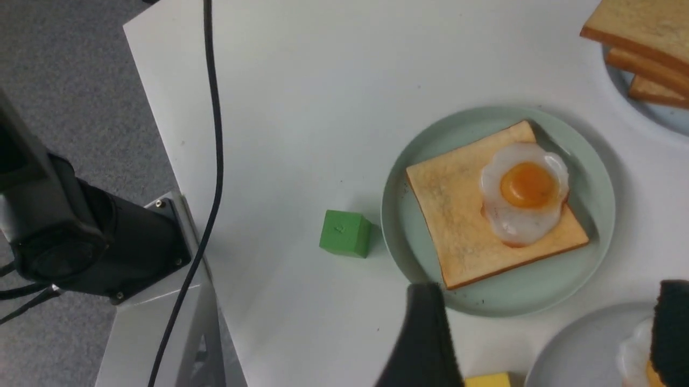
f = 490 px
Prompt: So how far is the spot at pixel (x=366, y=333) from the green cube seen at (x=345, y=233)? Answer in meters. No need to be exact. Leave out the unit.
Response: 0.09

Prompt: Would you say the spot at pixel (x=115, y=25) is behind the spot at pixel (x=366, y=333), depth-wise, from the camera's view?
Response: Yes.

Prompt: depth of the green cube seen at (x=345, y=233)
Answer in meters. No need to be exact. Leave out the unit.
Response: 0.42

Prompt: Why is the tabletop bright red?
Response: The tabletop is not red; it is white.

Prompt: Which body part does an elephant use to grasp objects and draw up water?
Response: An elephant uses its trunk to grasp objects and draw up water.

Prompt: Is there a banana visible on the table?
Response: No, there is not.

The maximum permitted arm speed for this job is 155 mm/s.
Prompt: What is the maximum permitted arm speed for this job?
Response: 155 mm/s.

Prompt: Can you measure the spot at pixel (x=510, y=263) to the spot at pixel (x=99, y=181)? Answer in meters. No need to be exact. Leave out the unit.
Response: 1.69

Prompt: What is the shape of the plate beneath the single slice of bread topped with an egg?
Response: Round.

